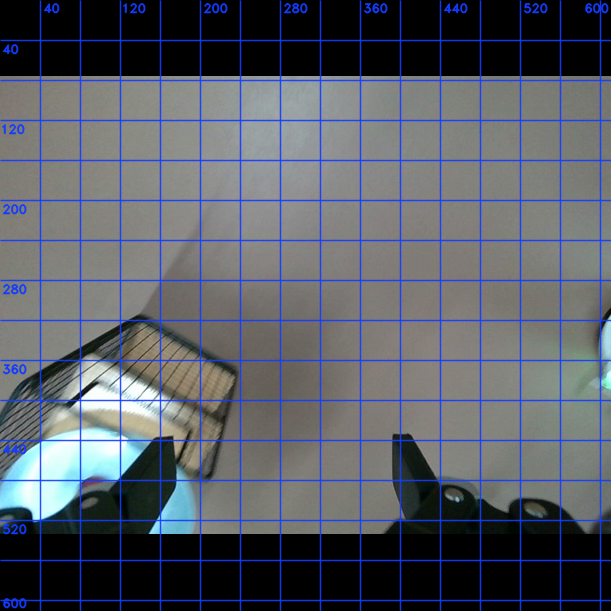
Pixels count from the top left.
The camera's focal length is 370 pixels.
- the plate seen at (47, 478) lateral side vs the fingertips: Left
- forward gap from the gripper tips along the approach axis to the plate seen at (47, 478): 18.8 centimeters
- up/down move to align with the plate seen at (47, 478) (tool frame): Down by 13.4 centimeters
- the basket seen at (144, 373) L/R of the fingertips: Left
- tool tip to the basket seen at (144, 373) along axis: 21.5 centimeters
